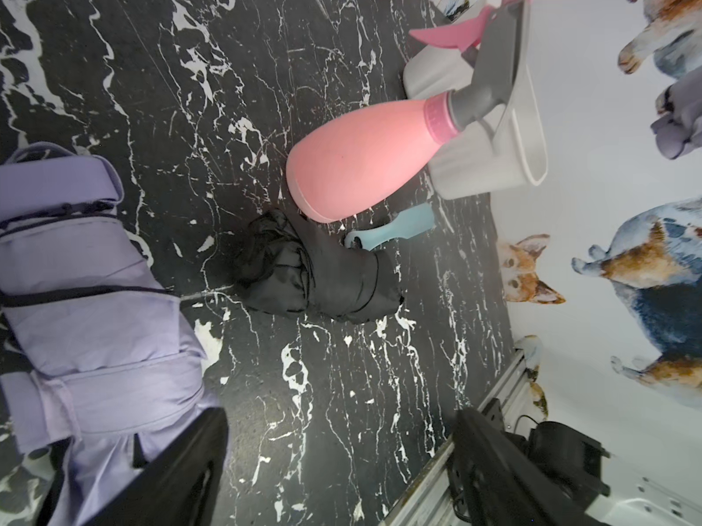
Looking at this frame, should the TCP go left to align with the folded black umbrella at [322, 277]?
yes

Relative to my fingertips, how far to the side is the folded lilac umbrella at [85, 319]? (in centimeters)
left 11.4 cm

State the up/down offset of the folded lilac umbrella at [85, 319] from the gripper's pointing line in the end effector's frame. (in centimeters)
up 0.6 cm

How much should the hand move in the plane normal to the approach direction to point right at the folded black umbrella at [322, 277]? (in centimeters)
left 1.5 cm; down 2.2 cm

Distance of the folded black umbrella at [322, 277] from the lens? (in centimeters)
about 21.6 cm

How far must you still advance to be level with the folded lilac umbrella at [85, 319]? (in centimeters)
about 4.3 cm

